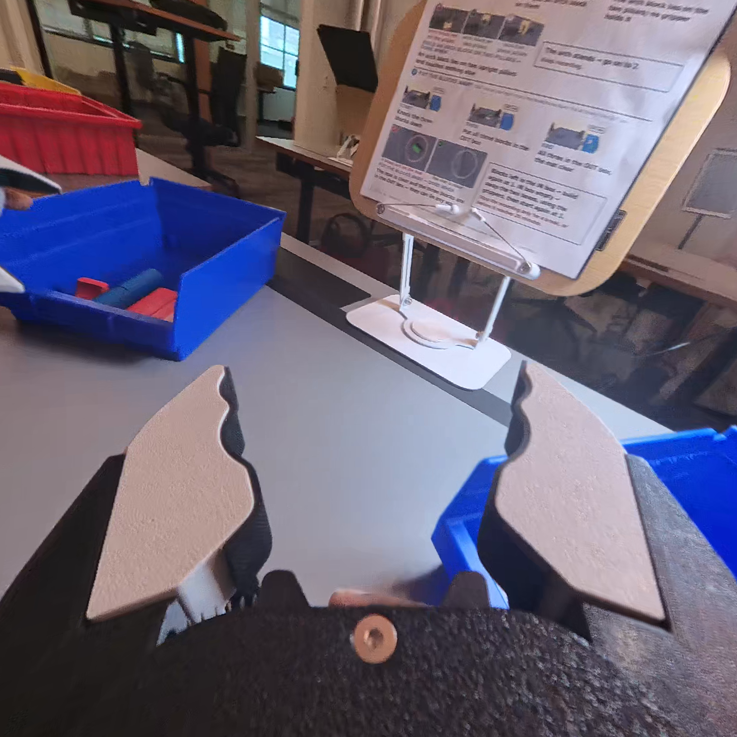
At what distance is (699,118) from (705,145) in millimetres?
3195

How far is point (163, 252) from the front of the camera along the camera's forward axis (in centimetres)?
59.6

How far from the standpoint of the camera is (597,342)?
8.057 ft

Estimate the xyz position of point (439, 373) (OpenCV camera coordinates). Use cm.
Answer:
(9.4, 0.8, 47.5)

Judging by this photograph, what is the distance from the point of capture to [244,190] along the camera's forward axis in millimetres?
3934

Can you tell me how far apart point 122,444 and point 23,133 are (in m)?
0.707

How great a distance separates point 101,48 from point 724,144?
6.354 meters

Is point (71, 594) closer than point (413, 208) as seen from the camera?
Yes

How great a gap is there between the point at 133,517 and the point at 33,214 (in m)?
0.493

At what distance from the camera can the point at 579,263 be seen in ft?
1.224

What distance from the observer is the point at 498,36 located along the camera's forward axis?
1.279 feet

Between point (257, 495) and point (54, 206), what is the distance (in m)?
0.518

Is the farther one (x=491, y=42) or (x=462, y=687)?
(x=491, y=42)

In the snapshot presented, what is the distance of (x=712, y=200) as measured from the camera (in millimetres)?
2054

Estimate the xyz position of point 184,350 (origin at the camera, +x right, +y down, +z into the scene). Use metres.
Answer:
(-0.193, -0.017, 0.391)

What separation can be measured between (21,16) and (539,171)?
22.666 feet

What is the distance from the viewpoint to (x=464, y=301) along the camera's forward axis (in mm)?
2499

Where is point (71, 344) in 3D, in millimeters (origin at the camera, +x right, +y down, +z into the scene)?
(-305, -23, 384)

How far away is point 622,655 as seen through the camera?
4.9 cm

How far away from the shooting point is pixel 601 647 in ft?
0.162
